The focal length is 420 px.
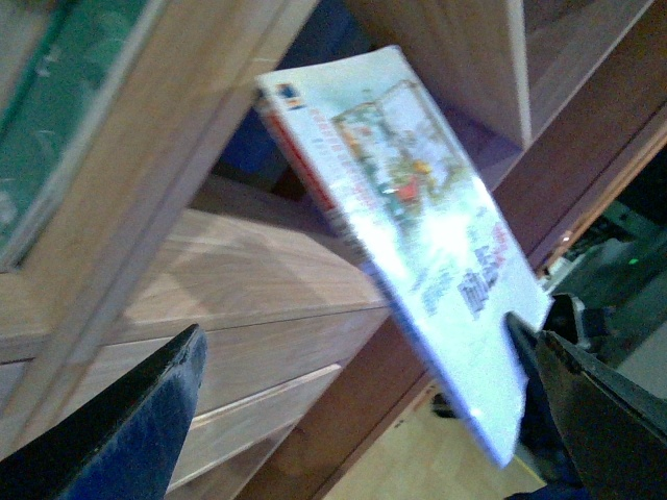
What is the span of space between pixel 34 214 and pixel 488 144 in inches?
27.14

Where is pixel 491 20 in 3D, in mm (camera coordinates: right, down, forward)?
(139, -207, 361)

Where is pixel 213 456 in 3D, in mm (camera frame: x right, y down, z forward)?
(-170, 285, 586)

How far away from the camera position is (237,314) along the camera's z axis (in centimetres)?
36.4

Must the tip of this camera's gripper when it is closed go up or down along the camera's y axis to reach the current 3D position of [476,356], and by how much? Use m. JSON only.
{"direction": "down", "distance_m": 0.047}

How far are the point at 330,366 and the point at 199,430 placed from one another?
0.994 feet

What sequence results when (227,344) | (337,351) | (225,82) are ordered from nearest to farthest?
(225,82), (227,344), (337,351)

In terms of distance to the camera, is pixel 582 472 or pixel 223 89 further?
pixel 223 89

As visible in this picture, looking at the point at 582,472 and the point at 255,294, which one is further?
the point at 255,294

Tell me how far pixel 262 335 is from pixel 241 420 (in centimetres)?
19.9

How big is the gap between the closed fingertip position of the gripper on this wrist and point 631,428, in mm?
53

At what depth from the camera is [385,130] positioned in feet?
0.910

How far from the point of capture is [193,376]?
94 mm

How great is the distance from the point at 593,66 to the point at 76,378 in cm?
76.2

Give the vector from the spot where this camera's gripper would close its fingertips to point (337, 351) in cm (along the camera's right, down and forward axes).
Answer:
(-0.2, 14.0, 60.3)

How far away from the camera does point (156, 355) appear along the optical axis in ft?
0.283

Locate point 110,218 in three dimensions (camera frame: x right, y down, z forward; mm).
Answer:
(-112, -19, 208)

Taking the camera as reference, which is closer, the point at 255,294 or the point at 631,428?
the point at 631,428

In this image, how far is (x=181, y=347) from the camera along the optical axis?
3.49 inches

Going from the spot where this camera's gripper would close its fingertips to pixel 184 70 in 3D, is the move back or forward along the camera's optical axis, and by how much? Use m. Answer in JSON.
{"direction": "forward", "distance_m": 0.081}

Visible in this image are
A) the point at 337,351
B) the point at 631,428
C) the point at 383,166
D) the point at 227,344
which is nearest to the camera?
the point at 631,428

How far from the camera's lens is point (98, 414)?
70 millimetres

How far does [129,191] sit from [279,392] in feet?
1.545

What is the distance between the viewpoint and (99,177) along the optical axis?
20.6 centimetres

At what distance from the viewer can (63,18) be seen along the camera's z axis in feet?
0.681

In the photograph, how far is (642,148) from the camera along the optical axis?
704 mm

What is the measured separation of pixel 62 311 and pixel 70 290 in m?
0.012
